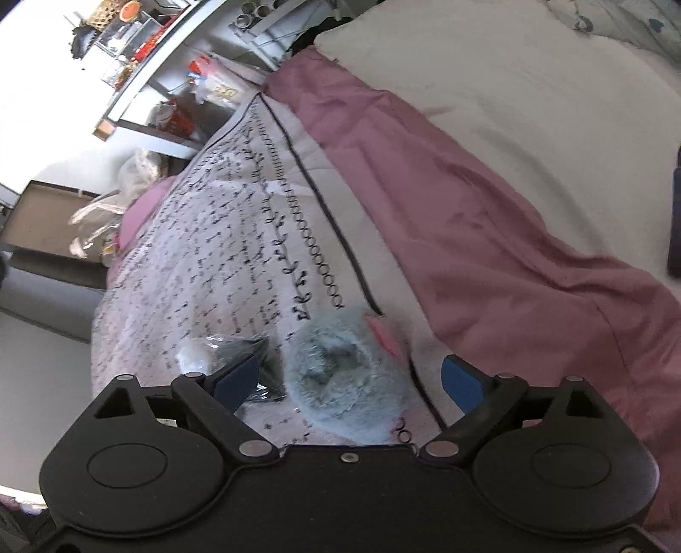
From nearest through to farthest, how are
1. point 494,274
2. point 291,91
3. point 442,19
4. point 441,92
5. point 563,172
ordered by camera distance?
1. point 494,274
2. point 563,172
3. point 441,92
4. point 442,19
5. point 291,91

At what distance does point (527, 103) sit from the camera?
0.235 meters

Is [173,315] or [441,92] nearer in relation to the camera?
[441,92]

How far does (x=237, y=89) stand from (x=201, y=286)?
25.95 inches

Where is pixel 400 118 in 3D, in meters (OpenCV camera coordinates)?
(0.045, -0.145, 0.255)

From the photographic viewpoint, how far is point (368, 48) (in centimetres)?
38.1

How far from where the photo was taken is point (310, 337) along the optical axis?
0.651ft

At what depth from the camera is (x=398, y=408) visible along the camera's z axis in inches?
7.24

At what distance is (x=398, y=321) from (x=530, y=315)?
102 mm

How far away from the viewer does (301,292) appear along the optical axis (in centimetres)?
28.7

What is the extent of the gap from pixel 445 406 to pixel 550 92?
304 mm

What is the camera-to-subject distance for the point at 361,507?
0.139ft

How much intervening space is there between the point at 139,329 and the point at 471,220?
546mm

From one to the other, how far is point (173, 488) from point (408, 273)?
21.5 centimetres

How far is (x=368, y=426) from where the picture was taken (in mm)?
180

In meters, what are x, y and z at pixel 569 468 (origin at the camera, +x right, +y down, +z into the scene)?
(0.042, 0.036, 0.042)

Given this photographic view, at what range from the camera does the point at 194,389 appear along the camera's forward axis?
0.257 ft

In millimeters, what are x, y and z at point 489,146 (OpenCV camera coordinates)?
(120, -116, 239)

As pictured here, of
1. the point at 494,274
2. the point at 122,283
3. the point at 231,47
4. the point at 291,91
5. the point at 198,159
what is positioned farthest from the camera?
the point at 231,47

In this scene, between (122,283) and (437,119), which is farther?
(122,283)

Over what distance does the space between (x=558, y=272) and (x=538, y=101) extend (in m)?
0.192

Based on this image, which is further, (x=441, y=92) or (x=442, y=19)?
(x=442, y=19)

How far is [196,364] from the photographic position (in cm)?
29.5
